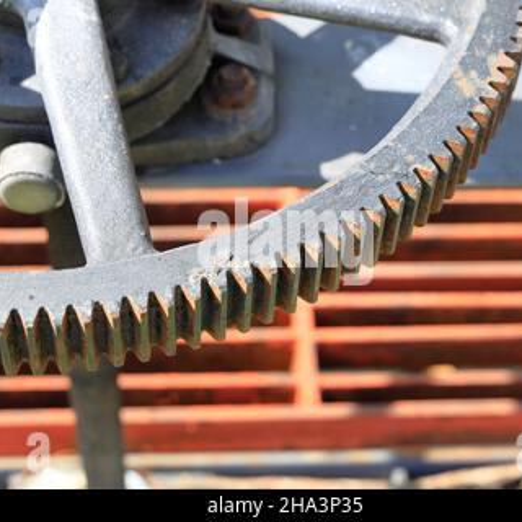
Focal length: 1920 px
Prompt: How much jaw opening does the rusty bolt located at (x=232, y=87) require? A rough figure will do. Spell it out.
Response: Three centimetres

